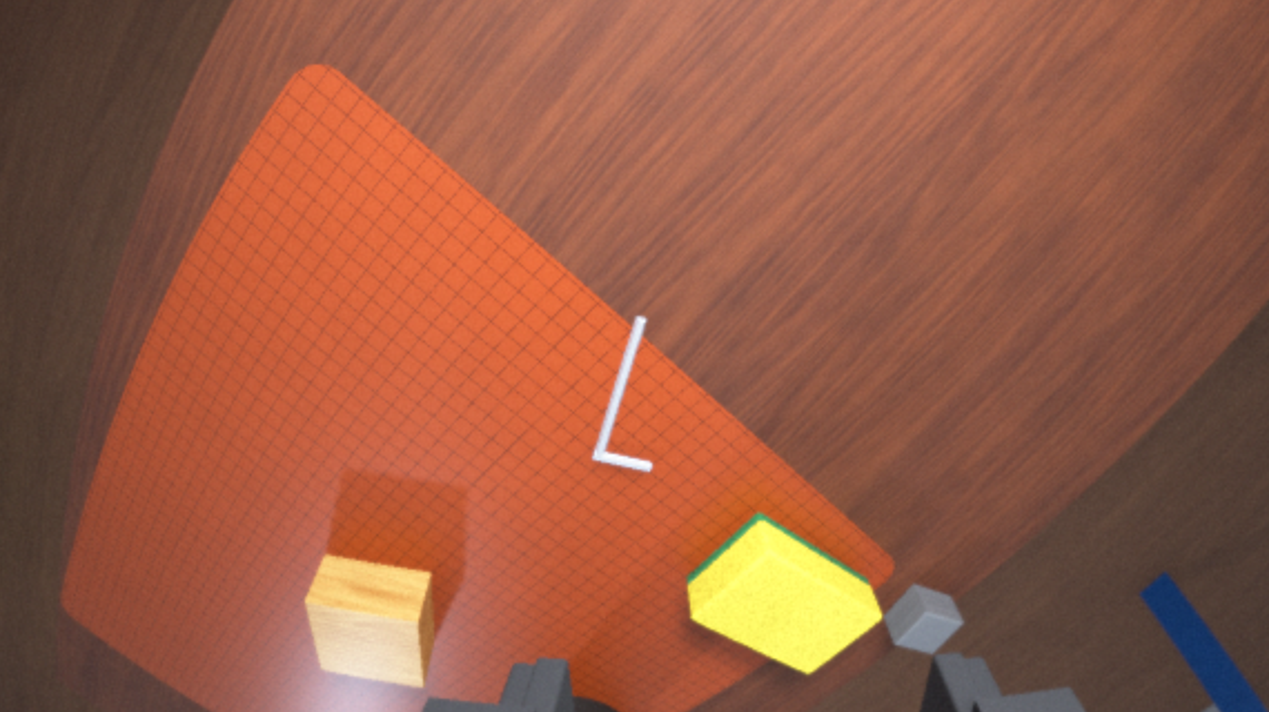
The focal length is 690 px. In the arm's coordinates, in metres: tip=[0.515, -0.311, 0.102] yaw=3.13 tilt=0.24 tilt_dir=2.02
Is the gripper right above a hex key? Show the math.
Hex key: at (617, 401)
Going straight down, the gripper lands at: (679, 322)
Error right in the image ≈ -0.030 m
Error up in the image ≈ -0.036 m
Image right, in the arm's axes = (cos(yaw), sin(yaw)) = (cos(3.13), sin(3.13)) = (-1.000, 0.012)
Image up, in the arm's axes = (-sin(yaw), cos(yaw)) = (-0.012, -1.000)
Move = error right · image right + error up · image up = -0.030 · (-1.000, 0.012) + (-0.036) · (-0.012, -1.000) = (0.030, 0.036) m
Target = tip + move = (0.515, -0.311) + (0.030, 0.036) = (0.545, -0.275) m
Distance to move = √(0.030² + 0.036²) = 0.047 m
Lined up (within 0.02 m)? 0.047 ≥ 0.02, so no
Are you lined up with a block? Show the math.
Block: at (372, 619)
Going straight down, the gripper lands at: (679, 322)
Error right in the image ≈ -0.169 m
Error up in the image ≈ -0.141 m
Image right, in the arm's axes = (cos(yaw), sin(yaw)) = (cos(3.13), sin(3.13)) = (-1.000, 0.012)
Image up, in the arm's axes = (-sin(yaw), cos(yaw)) = (-0.012, -1.000)
Move = error right · image right + error up · image up = -0.169 · (-1.000, 0.012) + (-0.141) · (-0.012, -1.000) = (0.171, 0.139) m
Target = tip + move = (0.515, -0.311) + (0.171, 0.139) = (0.686, -0.172) m
Distance to move = √(0.171² + 0.139²) = 0.220 m
Lined up (within 0.02 m)? 0.220 ≥ 0.02, so no
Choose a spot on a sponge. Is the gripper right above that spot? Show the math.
Sponge: at (782, 595)
Going straight down, the gripper lands at: (679, 322)
Error right in the image ≈ 0.049 m
Error up in the image ≈ -0.141 m
Image right, in the arm's axes = (cos(yaw), sin(yaw)) = (cos(3.13), sin(3.13)) = (-1.000, 0.012)
Image up, in the arm's axes = (-sin(yaw), cos(yaw)) = (-0.012, -1.000)
Move = error right · image right + error up · image up = 0.049 · (-1.000, 0.012) + (-0.141) · (-0.012, -1.000) = (-0.047, 0.142) m
Target = tip + move = (0.515, -0.311) + (-0.047, 0.142) = (0.468, -0.169) m
Distance to move = √((-0.047)² + 0.142²) = 0.150 m
Lined up (within 0.02 m)? 0.150 ≥ 0.02, so no
